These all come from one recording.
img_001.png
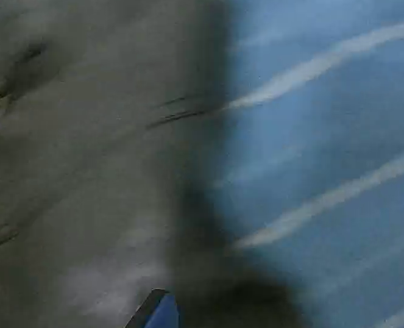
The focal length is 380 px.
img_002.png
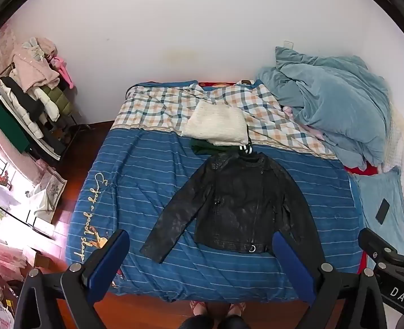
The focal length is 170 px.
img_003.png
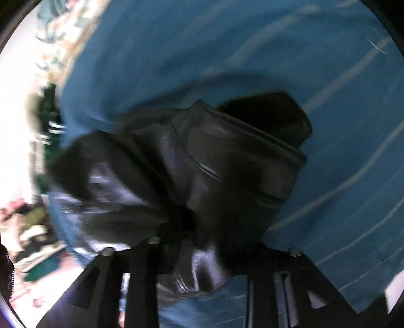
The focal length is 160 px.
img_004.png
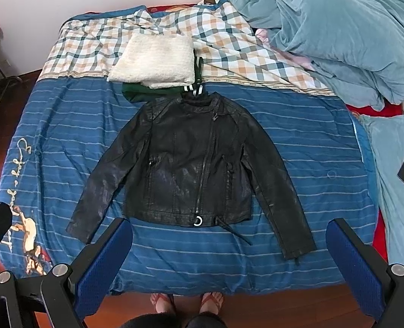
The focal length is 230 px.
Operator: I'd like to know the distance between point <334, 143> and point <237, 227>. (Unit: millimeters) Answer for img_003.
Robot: around 122 millimetres
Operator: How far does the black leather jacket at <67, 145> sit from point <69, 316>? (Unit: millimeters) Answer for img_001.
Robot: around 94 millimetres
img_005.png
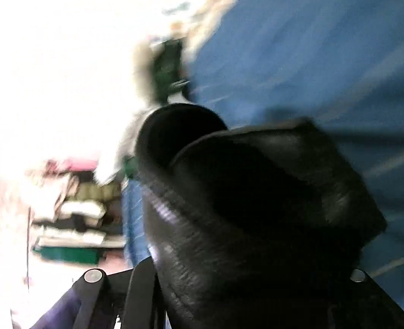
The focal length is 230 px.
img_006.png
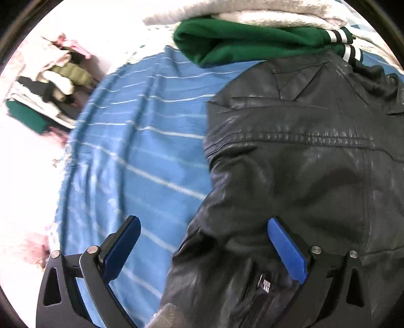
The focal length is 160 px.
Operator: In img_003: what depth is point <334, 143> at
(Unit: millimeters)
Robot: around 107 millimetres
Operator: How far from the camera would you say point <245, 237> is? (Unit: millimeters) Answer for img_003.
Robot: around 87 millimetres
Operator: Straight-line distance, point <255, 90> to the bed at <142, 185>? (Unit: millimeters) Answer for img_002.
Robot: around 920 millimetres
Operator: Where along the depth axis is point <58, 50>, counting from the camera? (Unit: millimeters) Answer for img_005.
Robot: around 989 millimetres
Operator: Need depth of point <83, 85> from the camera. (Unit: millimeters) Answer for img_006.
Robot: around 998 millimetres
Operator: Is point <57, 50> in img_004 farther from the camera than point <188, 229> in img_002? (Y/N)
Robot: Y
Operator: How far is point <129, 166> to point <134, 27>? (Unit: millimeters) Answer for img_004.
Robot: around 811 millimetres
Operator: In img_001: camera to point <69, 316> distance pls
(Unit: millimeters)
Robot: around 191 millimetres
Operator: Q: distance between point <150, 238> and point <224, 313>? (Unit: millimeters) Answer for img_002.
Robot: around 727 millimetres
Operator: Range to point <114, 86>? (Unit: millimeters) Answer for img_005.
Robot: around 1272 millimetres
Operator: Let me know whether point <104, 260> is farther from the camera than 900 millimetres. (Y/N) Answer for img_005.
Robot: Y
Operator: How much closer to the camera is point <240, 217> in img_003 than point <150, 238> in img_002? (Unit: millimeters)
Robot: 559 millimetres
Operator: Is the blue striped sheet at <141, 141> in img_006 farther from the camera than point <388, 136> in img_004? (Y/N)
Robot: N
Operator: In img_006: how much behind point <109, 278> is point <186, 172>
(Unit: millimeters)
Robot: around 126 millimetres
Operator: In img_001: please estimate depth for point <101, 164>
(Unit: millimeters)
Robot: around 207 millimetres
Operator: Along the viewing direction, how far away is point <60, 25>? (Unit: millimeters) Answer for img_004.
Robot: around 1311 millimetres
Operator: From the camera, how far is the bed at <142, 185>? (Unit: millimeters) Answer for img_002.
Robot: around 802 millimetres
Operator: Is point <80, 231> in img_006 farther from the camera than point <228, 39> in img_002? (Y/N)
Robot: N
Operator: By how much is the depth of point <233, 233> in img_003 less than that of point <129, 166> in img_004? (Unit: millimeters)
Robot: 651 millimetres
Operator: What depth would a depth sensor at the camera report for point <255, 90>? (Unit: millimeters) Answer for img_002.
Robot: around 1075 millimetres
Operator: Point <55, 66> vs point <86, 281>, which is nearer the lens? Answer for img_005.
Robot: point <86, 281>
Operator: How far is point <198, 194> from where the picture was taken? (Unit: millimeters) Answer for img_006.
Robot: around 164 millimetres
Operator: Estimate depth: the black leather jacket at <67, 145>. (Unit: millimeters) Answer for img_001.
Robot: around 216 millimetres
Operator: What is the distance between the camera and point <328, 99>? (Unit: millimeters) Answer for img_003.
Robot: around 97 millimetres
